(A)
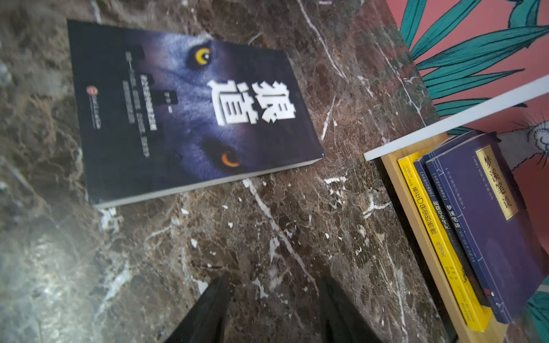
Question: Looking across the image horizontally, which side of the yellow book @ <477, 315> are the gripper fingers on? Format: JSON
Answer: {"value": "left"}

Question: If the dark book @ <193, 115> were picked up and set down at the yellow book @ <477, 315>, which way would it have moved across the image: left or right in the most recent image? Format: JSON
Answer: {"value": "right"}

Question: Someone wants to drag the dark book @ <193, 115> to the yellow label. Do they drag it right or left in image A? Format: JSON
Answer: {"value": "right"}

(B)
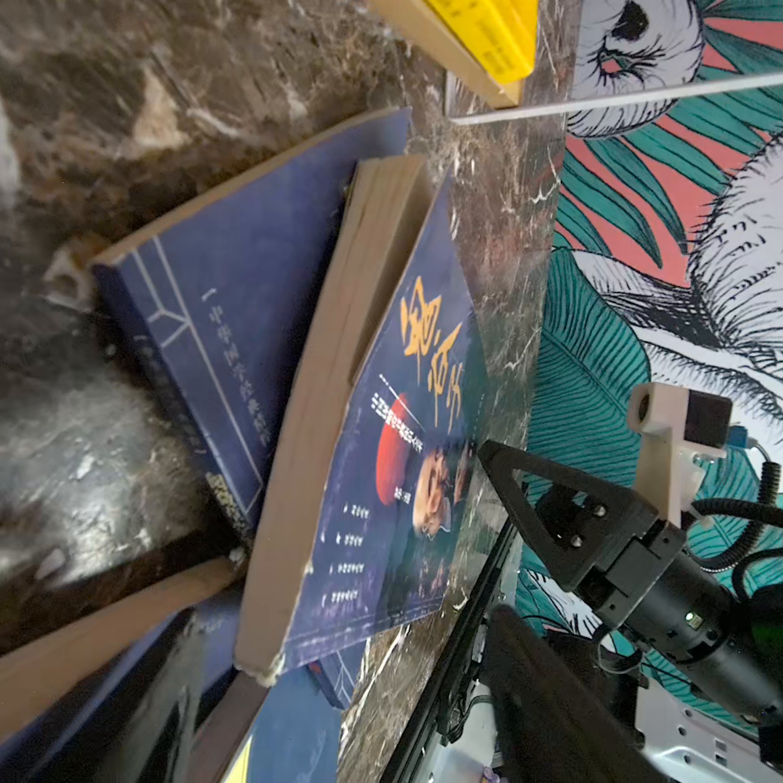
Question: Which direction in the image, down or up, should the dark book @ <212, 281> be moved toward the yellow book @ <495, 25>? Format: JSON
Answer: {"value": "up"}

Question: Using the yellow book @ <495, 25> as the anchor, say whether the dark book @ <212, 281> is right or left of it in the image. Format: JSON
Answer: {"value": "left"}

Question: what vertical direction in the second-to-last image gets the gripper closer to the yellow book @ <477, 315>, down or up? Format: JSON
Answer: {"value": "down"}

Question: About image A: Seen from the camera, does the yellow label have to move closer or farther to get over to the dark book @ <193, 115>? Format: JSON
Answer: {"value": "closer"}

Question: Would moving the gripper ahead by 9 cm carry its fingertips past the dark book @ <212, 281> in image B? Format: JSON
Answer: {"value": true}

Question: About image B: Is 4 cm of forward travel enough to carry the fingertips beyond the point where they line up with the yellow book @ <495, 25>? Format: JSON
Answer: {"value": false}

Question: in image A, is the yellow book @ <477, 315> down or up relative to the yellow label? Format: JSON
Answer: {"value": "down"}

